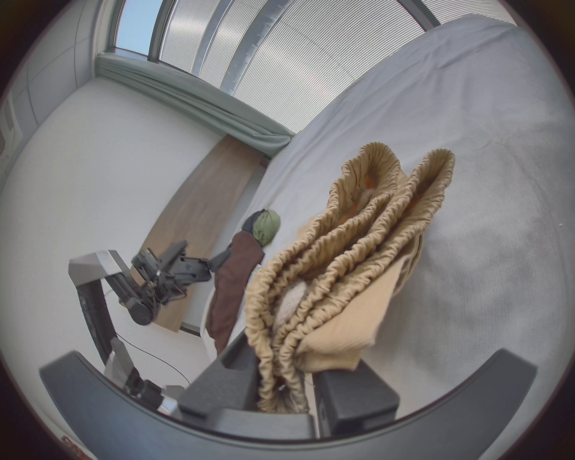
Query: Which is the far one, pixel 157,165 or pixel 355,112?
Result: Pixel 157,165
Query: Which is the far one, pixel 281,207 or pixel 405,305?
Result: Pixel 281,207
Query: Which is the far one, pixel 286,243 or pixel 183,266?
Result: Pixel 286,243
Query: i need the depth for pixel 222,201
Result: Roughly 40.7 inches
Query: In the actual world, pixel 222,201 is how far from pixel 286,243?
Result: Roughly 32.8 inches
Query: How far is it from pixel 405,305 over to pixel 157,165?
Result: Roughly 55.1 inches
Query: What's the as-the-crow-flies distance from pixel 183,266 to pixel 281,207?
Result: Roughly 13.7 inches
